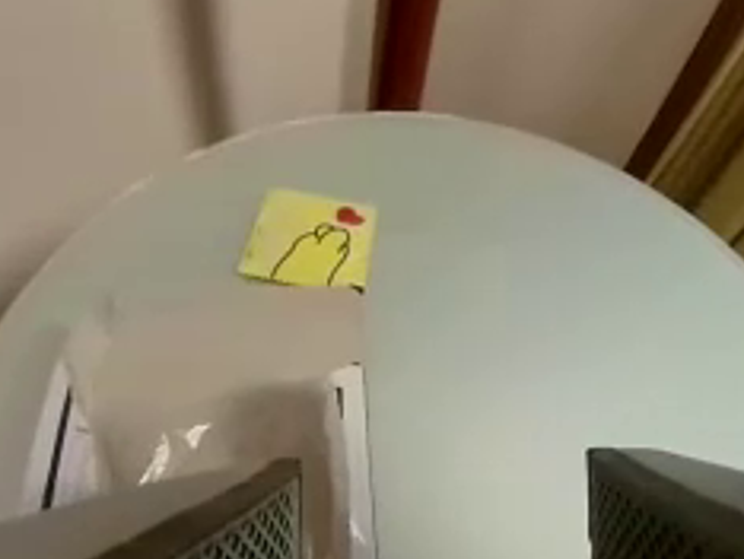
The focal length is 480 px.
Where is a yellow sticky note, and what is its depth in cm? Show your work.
Position in the image: (306, 246)
Endpoints: (250, 233), (369, 250)
Size in the image = sqrt((369 - 250)^2 + (250 - 233)^2) = 120 px
Physical size ≈ 6.7 cm
Depth = focal length * physical size / size in the image = 480 * 6.7 / 120 = 26.8 cm
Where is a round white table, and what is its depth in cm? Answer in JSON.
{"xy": [551, 338], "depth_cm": 25.4}
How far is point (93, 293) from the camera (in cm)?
20.2
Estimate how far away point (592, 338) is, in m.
0.259
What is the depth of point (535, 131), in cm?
83.6
